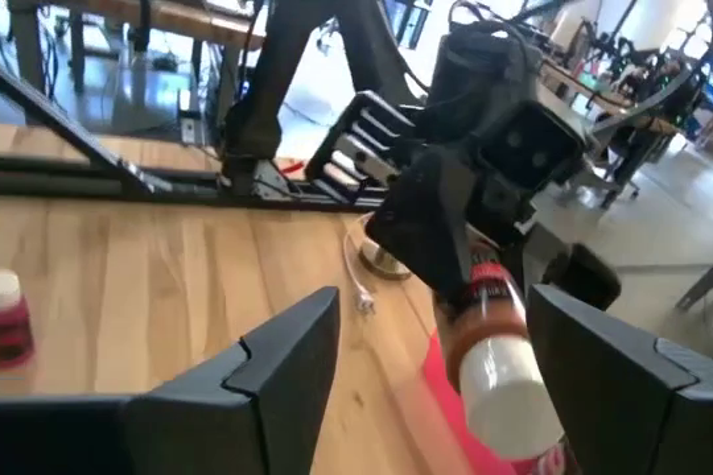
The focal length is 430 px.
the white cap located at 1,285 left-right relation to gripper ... Left.
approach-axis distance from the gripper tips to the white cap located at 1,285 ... 221 mm.
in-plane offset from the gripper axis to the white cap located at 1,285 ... Left 346 mm, then down 111 mm.
